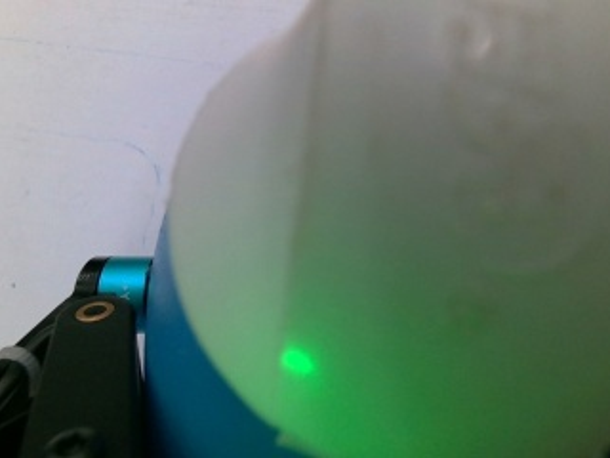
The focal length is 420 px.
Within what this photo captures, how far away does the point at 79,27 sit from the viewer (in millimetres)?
296

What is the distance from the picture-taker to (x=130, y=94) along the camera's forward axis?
27.8 cm

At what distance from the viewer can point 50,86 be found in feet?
0.909

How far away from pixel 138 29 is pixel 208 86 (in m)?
0.076

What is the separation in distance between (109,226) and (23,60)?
0.496ft

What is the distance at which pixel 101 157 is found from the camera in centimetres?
26.0

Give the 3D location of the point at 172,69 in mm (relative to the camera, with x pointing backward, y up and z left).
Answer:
(-287, 113, 94)

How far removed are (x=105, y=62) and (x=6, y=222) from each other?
5.13 inches

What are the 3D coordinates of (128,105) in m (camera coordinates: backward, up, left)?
(-0.275, 0.084, 0.121)

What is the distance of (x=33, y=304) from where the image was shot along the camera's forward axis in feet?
0.741

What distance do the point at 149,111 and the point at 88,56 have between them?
69 mm

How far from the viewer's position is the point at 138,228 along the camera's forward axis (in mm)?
245

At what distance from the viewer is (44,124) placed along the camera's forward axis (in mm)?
267

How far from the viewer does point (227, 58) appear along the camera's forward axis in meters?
0.293
